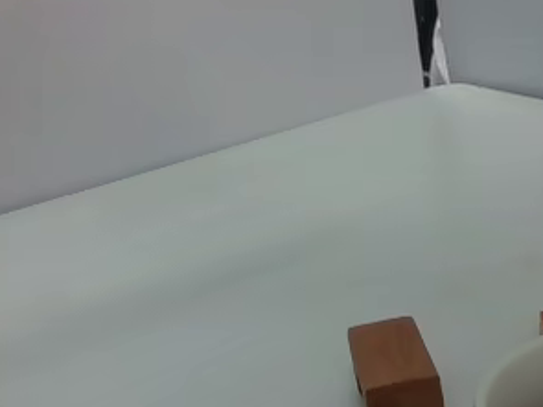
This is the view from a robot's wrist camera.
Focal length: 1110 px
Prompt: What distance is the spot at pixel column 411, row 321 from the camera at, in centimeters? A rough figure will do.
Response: about 46 centimeters

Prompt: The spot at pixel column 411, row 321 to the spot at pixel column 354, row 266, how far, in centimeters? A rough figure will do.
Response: about 16 centimeters

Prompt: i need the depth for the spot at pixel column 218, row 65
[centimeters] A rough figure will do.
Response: about 90 centimeters

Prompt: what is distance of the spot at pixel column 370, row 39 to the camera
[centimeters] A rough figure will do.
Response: about 95 centimeters

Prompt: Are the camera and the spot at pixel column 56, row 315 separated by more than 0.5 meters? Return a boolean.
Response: true

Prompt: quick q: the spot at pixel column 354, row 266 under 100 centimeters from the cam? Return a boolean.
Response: true

